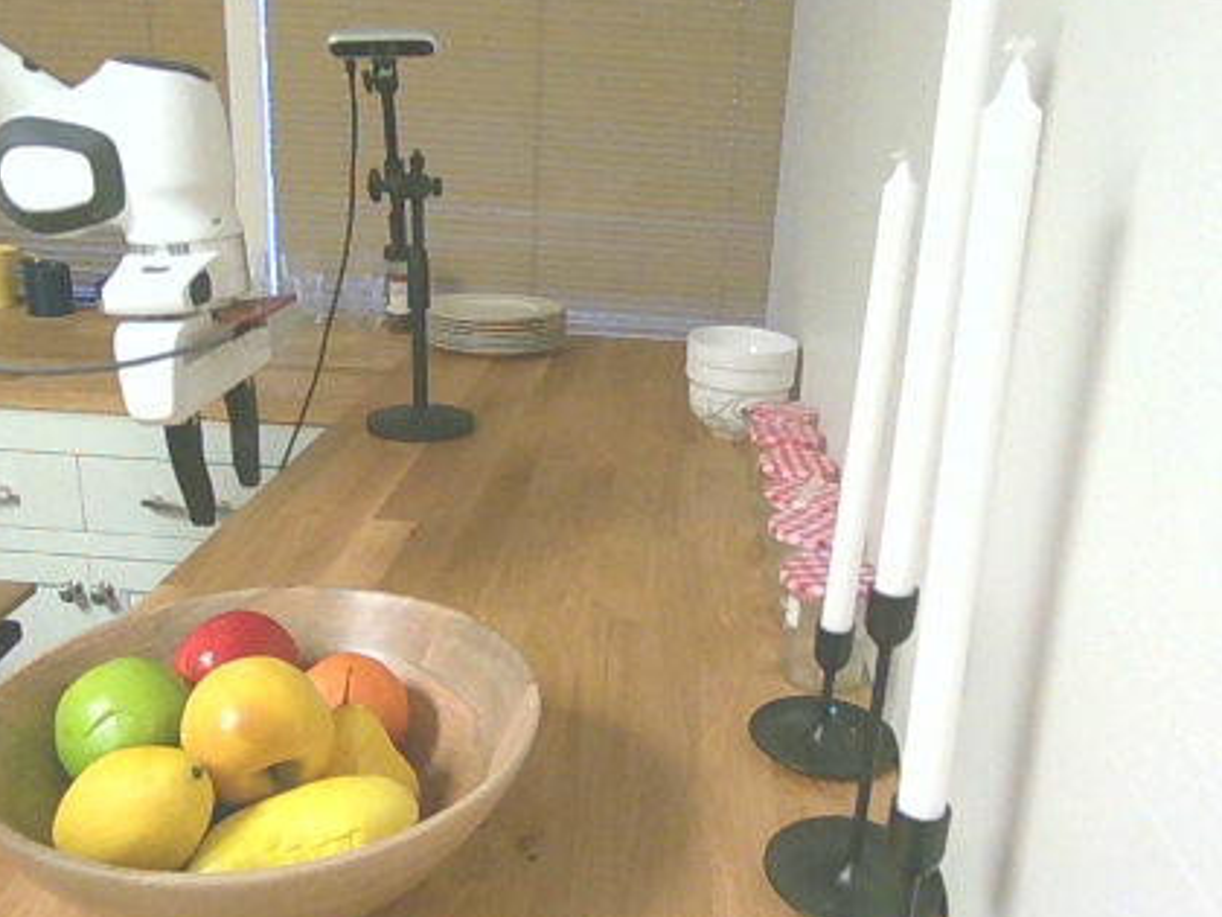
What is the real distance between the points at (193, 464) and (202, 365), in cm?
7.7
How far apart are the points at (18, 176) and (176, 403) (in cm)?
19.5
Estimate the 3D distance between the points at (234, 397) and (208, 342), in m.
0.088
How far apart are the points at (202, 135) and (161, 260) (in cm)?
9.5
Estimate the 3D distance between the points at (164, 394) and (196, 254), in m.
0.109
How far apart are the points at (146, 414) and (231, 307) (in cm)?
11.5
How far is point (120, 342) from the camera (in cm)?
81.3
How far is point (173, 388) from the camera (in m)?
0.818
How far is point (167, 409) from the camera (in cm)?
82.0
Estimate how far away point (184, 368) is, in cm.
84.0
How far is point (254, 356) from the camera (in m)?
0.960
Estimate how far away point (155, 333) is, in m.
0.810
